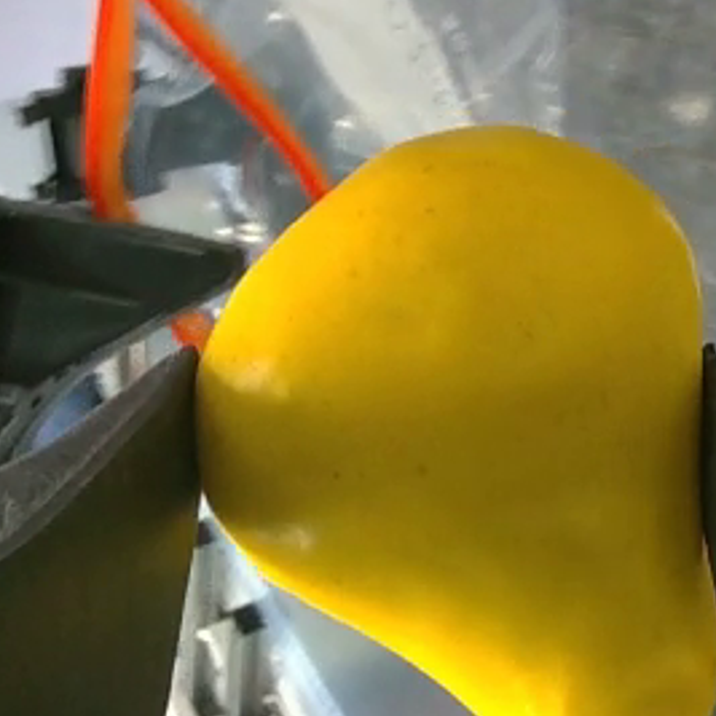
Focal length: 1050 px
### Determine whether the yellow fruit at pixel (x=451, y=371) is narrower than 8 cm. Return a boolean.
True

